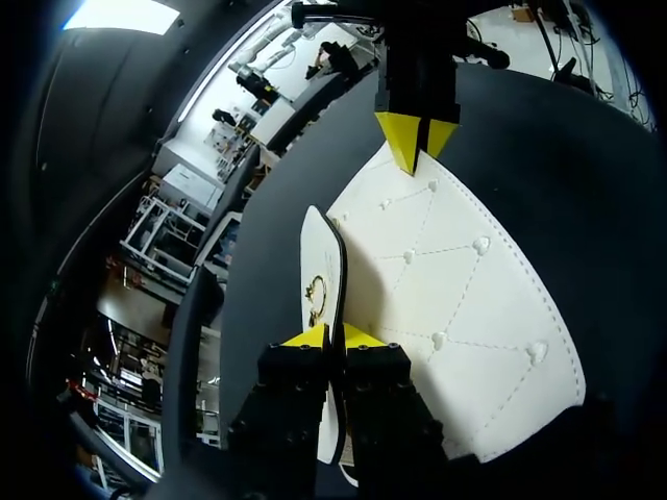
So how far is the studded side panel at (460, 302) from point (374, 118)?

378mm

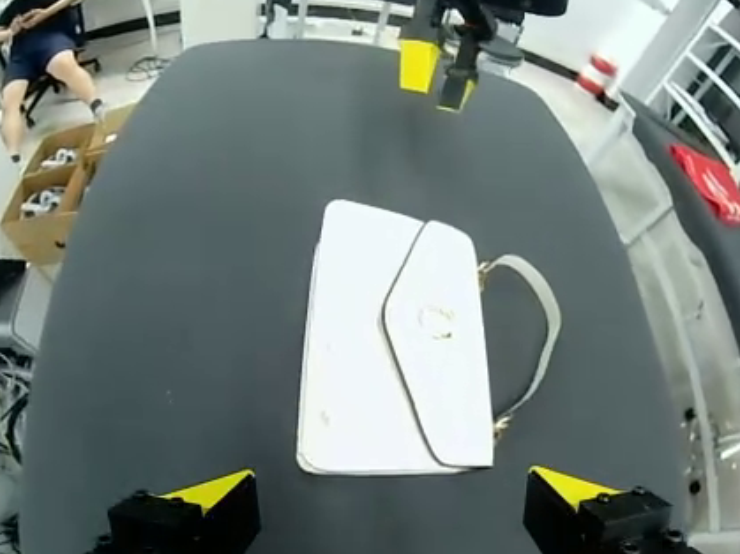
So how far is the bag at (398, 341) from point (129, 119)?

477mm

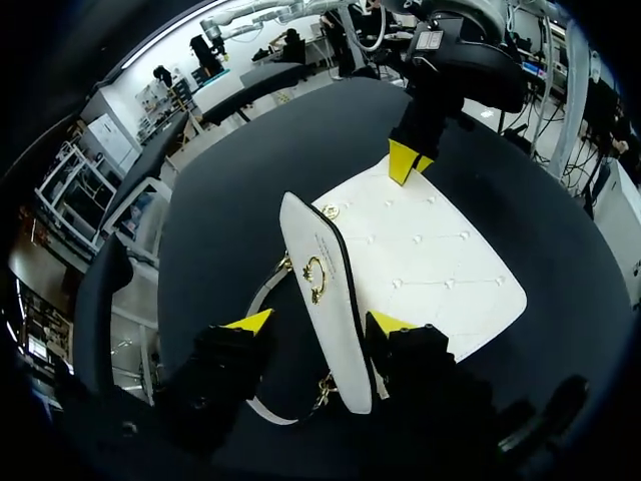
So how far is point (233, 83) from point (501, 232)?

1503mm

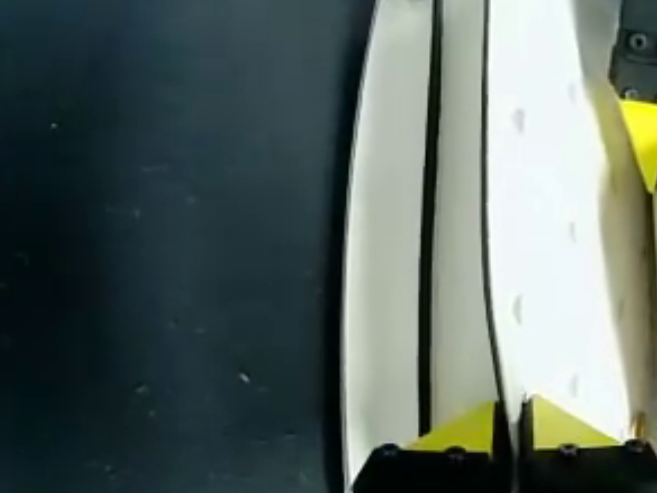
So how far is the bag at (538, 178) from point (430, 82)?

66mm

